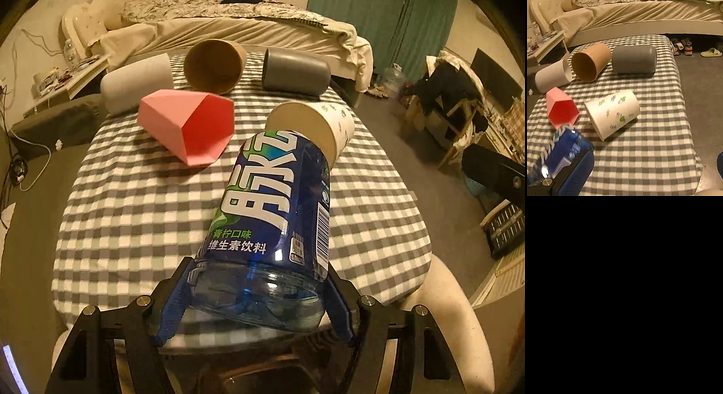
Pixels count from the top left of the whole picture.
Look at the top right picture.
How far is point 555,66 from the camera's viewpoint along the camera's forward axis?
369 millimetres

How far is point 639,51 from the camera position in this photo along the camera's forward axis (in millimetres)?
330

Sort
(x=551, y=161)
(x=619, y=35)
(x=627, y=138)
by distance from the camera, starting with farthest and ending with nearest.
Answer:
(x=619, y=35) → (x=627, y=138) → (x=551, y=161)

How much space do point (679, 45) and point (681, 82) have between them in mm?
478

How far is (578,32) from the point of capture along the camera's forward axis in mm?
1314

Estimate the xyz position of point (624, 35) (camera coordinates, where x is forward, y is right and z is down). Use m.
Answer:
(1.284, -0.024, -0.570)

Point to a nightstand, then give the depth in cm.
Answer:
(541, 48), 97.6 cm

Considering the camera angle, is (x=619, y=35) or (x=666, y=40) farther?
(x=619, y=35)

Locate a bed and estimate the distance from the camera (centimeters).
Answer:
[656, 9], 109.3 centimeters

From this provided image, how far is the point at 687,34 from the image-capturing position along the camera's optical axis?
4.515 feet

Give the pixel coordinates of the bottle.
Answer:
[560, 155]

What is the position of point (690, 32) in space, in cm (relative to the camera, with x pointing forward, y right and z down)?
(114.7, 55.4, -60.8)

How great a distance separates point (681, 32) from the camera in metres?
1.17

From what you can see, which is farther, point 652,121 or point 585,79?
point 585,79

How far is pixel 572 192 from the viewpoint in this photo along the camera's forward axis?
7.3 centimetres

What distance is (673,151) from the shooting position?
212mm

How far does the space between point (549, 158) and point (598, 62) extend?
25.3cm

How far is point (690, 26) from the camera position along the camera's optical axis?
1113 millimetres

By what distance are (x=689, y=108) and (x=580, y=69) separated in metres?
0.74

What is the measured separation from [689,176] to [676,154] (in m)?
0.04
